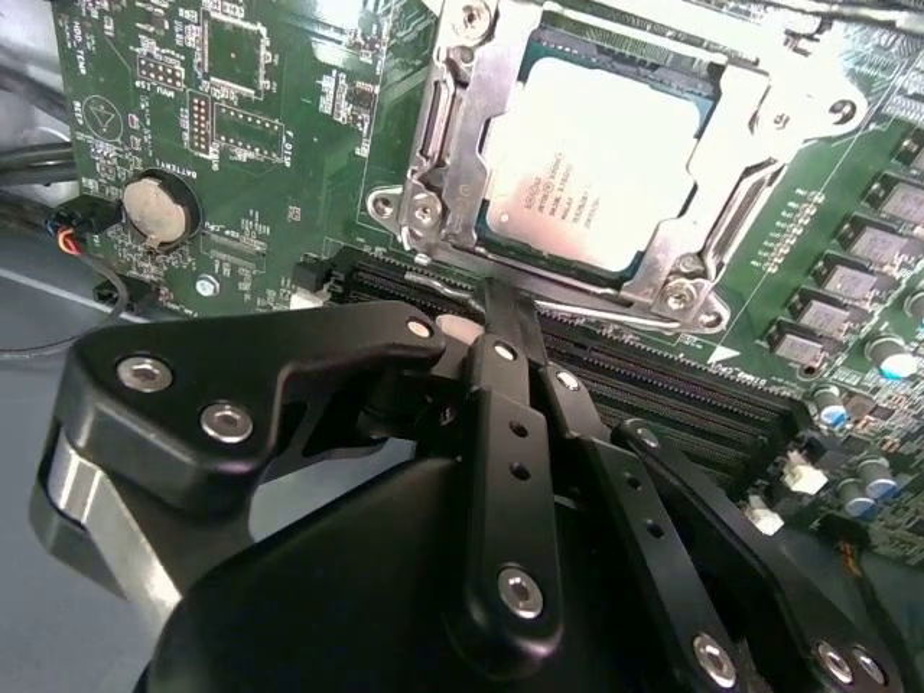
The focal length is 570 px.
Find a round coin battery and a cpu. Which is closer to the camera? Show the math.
Round coin battery: pixel (156, 211), depth: about 16.8 cm
Cpu: pixel (599, 165), depth: about 13.3 cm
Depths: 13.3 < 16.8
Closer to the camera: cpu
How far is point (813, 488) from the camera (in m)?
0.158
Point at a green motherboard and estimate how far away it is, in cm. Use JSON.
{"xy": [260, 159], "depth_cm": 15.9}
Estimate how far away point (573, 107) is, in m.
0.127
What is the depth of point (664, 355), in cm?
16.6
